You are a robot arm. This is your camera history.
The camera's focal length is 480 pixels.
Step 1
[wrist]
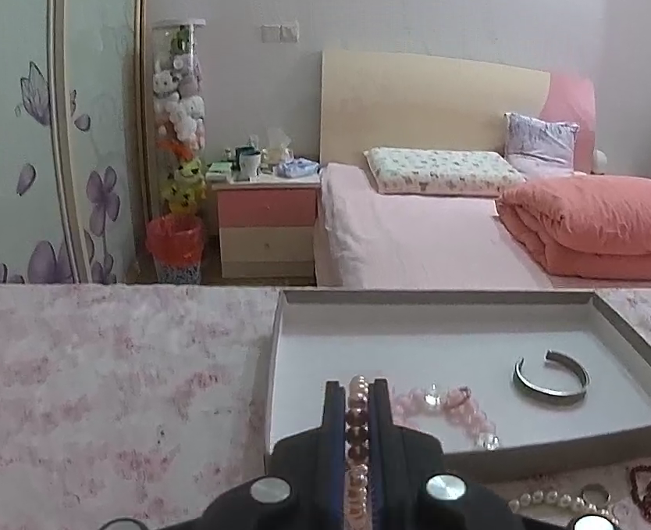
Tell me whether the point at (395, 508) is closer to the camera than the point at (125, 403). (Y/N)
Y
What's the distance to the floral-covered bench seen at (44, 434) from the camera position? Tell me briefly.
Roughly 11.6 in from the viewpoint.
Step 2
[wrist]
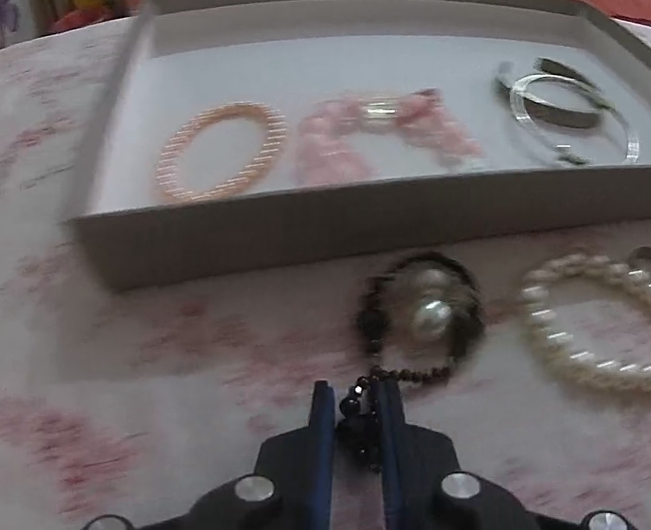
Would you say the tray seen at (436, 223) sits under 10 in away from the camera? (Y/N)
Y
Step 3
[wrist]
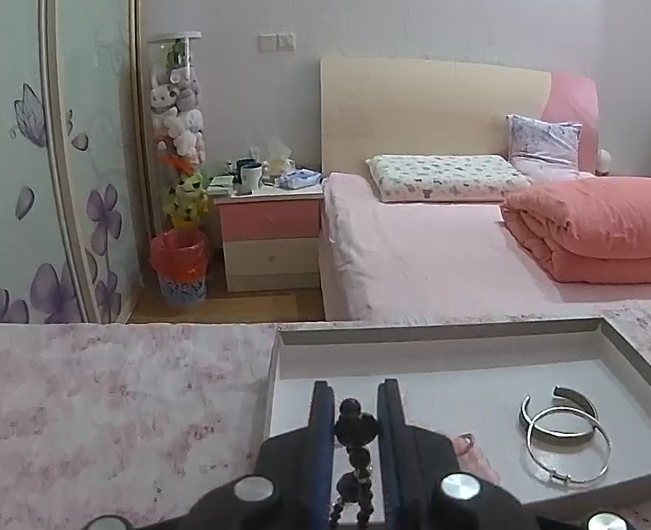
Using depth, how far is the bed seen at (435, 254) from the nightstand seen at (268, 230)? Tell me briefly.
Best guess: 34.2 in.
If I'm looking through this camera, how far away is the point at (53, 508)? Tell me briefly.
10.4 in or so.
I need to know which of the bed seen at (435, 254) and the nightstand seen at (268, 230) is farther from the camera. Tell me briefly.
the nightstand
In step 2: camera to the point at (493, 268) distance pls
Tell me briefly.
The camera is 6.4 in from the point at (493, 268).
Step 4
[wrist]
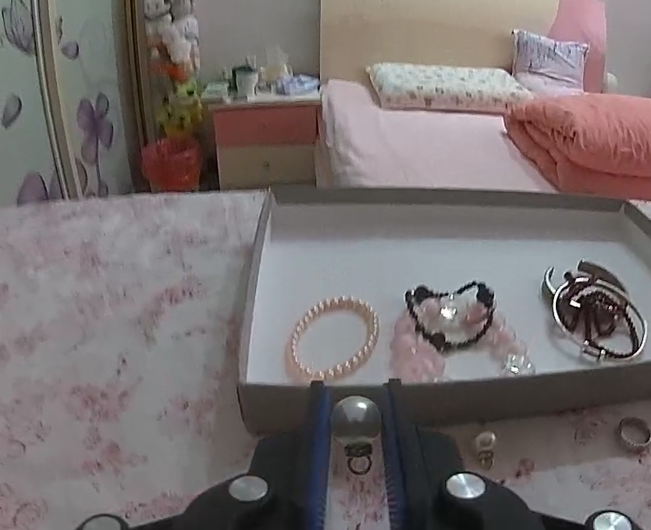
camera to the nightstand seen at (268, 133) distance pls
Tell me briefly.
About 76.9 in.
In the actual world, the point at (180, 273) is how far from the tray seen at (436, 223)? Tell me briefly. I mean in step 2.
My estimate is 3.4 in.
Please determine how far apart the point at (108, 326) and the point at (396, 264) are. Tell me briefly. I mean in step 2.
Approximately 3.9 in.
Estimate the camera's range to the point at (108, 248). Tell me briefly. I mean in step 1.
Around 72.3 in.
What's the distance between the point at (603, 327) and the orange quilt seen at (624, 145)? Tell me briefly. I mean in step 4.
I'd say 42.9 in.
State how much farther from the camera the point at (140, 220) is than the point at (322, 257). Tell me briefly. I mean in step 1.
Depth difference is 17.7 in.
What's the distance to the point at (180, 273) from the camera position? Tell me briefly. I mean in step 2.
The depth is 6.0 in.
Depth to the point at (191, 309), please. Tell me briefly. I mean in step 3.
Around 80.7 in.
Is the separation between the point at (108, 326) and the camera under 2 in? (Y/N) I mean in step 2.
N
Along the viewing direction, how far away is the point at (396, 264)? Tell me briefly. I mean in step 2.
Roughly 6.3 in from the viewpoint.
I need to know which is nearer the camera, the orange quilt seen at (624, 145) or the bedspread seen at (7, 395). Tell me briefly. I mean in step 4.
The bedspread is nearer the lens.
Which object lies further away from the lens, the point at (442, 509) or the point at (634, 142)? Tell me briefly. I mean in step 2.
The point at (634, 142) is deeper.
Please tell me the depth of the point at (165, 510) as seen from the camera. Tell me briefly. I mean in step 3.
Depth: 10.8 in.
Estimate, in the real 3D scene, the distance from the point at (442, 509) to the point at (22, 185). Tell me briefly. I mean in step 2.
Just about 8.5 in.
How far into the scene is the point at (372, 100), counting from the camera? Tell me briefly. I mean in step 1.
I'd say 86.3 in.
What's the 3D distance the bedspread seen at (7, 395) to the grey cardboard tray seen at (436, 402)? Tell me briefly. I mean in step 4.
They're about 9.5 in apart.
